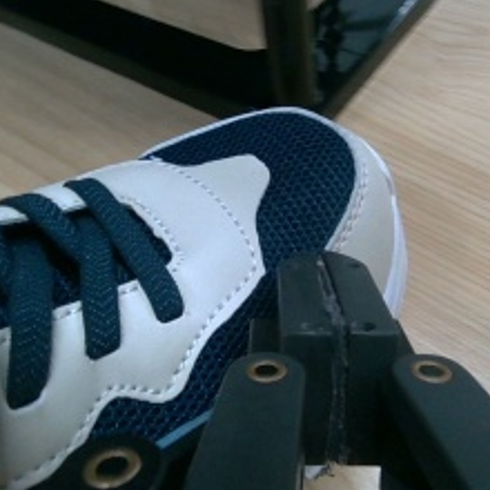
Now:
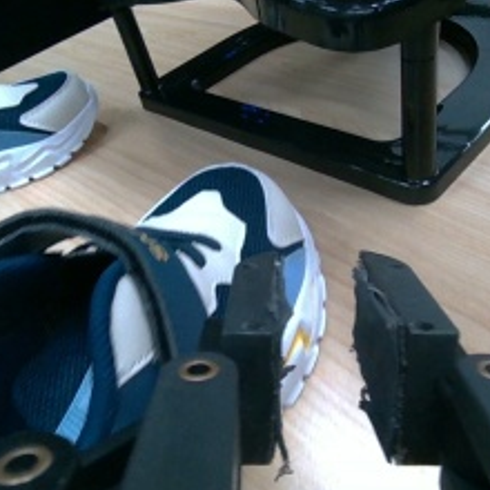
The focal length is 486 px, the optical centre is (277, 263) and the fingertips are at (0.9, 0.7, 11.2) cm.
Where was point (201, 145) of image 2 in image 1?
[13, 54]
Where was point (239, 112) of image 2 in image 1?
[64, 6]
